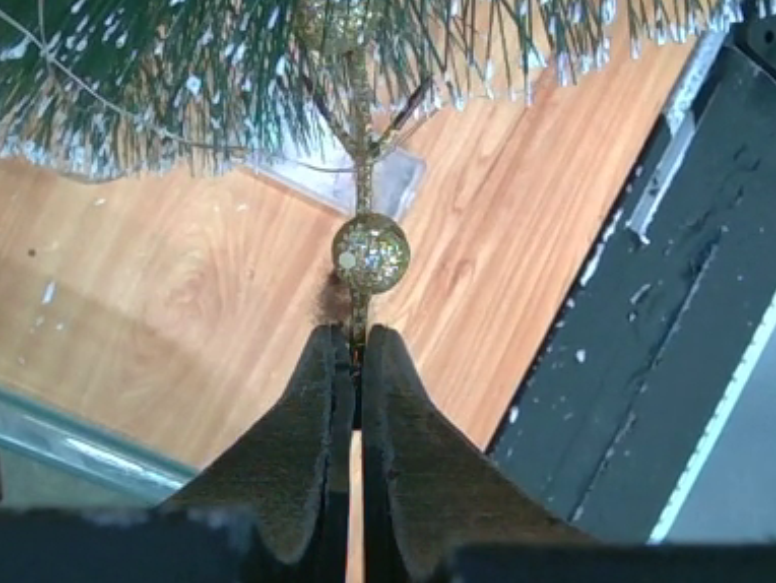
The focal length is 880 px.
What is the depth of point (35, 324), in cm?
32.2
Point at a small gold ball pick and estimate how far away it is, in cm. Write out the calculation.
Pixel: (370, 244)
Edges: (370, 214), (370, 293)
Size in pixels = 293 - 214 = 79 px
True size ≈ 1.2 cm
Distance = focal length × true size / size in pixels = 880 × 1.2 / 79 = 13.4 cm
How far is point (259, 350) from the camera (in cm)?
35.9
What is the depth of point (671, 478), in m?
0.458
